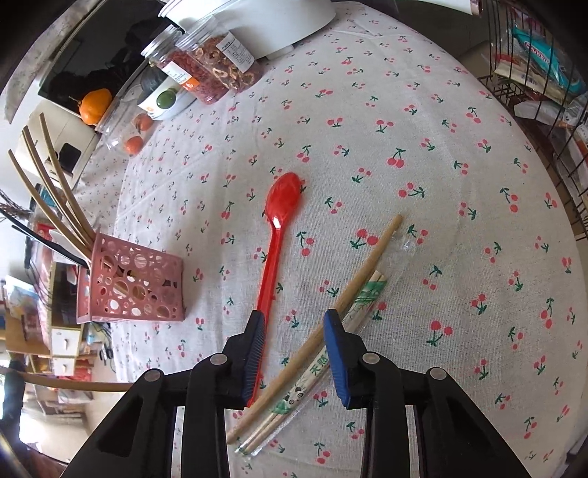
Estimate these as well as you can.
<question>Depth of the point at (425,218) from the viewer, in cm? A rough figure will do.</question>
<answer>around 12 centimeters</answer>
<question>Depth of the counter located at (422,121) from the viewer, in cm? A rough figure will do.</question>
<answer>around 13 centimeters</answer>
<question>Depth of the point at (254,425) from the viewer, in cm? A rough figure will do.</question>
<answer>around 14 centimeters</answer>
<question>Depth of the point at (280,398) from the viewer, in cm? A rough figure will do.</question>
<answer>around 14 centimeters</answer>
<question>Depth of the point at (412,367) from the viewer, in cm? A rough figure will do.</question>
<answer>around 11 centimeters</answer>
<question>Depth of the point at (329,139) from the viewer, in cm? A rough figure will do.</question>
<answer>around 17 centimeters</answer>
